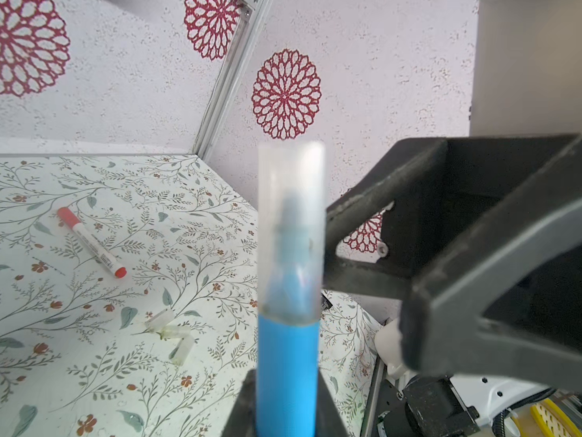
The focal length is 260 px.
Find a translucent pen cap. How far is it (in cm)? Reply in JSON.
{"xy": [293, 210], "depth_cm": 5.6}
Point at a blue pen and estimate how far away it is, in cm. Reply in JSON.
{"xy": [286, 378], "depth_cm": 6.2}
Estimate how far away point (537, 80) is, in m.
0.091
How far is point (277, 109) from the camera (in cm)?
73.8
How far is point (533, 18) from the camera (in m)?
0.085
